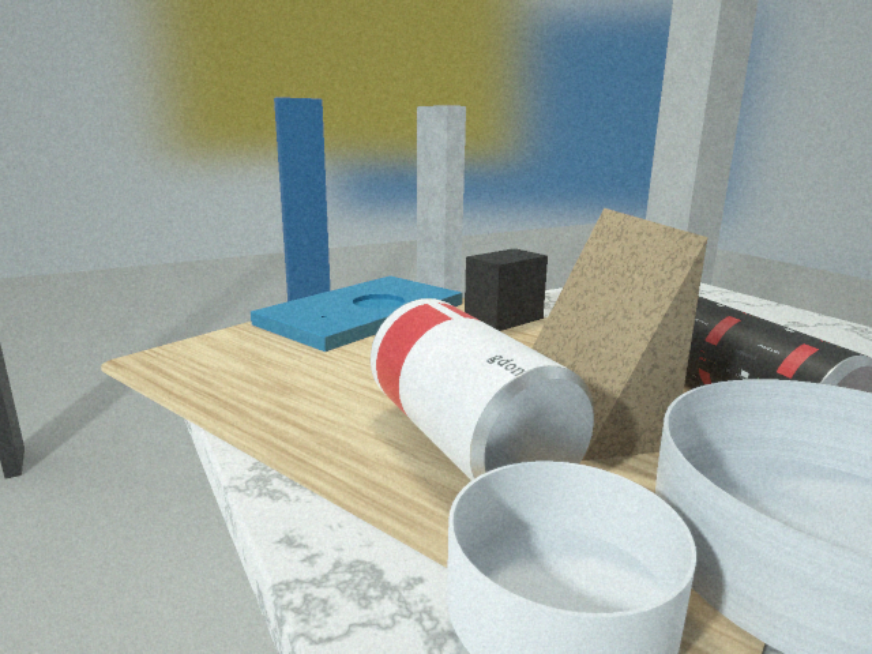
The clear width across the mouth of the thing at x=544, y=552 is 7.9 centimetres.
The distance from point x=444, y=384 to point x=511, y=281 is 23.5 centimetres.
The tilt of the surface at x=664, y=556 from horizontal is 90°.
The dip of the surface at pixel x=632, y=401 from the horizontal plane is 90°.
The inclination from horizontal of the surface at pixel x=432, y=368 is 54°.
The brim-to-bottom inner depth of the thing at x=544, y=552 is 3.1 centimetres.
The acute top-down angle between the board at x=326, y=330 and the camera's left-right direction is 50°.
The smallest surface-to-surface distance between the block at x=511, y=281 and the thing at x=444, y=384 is 12.0 centimetres.
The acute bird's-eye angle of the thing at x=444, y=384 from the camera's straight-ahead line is 28°.
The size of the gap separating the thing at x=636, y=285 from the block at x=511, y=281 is 9.7 centimetres.
